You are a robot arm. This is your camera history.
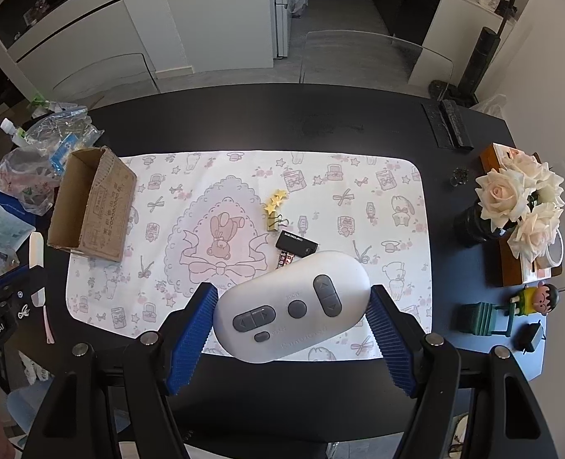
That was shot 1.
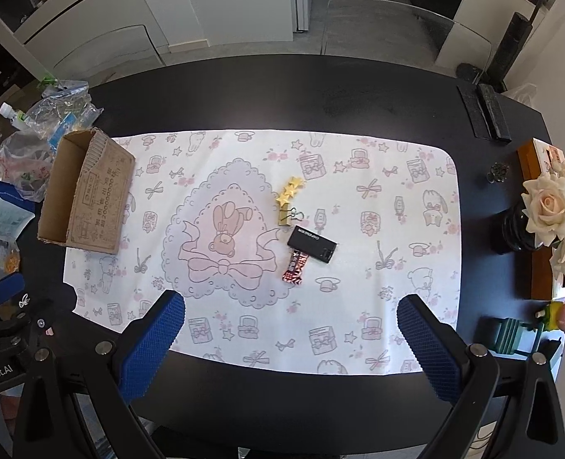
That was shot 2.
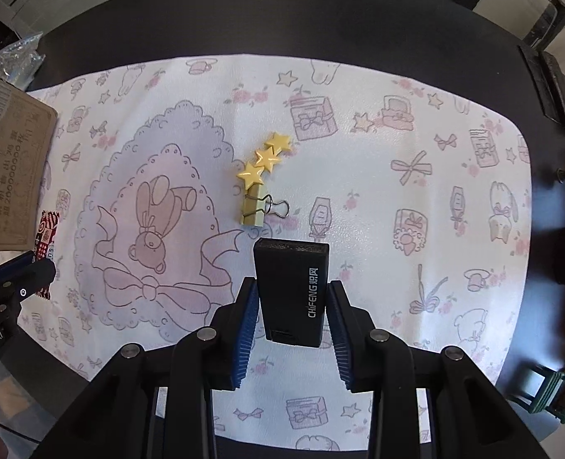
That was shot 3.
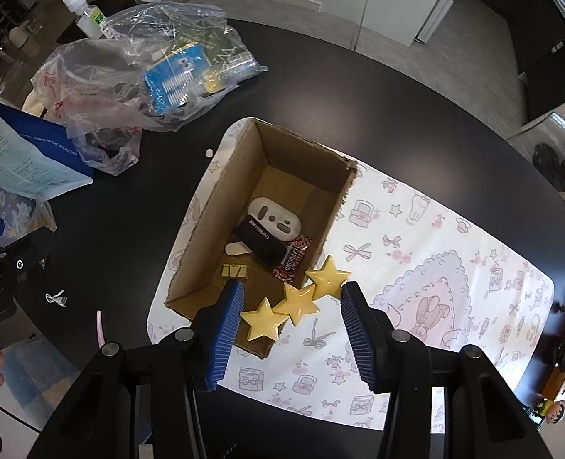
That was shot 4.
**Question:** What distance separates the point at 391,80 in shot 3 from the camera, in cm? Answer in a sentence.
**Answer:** I'd say 19.9 centimetres.

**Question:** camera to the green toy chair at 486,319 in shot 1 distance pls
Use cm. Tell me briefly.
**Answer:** Roughly 35.7 centimetres.

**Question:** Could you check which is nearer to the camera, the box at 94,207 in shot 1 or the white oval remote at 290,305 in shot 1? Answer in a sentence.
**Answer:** The white oval remote is nearer the lens.

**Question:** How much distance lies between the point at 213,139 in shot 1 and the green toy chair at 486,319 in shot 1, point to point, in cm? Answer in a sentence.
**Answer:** My estimate is 68.4 centimetres.

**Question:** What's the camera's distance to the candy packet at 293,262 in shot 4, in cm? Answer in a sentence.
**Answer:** I'd say 33.3 centimetres.

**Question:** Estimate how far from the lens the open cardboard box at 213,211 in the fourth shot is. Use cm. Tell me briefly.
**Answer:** Looks like 24.0 centimetres.

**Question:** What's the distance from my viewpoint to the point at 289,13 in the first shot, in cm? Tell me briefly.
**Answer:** 134.5 centimetres.

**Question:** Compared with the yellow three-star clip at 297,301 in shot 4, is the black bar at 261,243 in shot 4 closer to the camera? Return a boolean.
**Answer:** false

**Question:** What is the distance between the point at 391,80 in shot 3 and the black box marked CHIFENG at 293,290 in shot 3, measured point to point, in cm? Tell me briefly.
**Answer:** About 21.3 centimetres, straight-line.

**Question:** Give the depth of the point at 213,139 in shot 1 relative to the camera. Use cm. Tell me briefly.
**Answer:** About 52.1 centimetres.

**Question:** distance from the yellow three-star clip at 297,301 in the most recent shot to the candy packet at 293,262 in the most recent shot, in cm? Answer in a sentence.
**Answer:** That's roughly 21.1 centimetres.

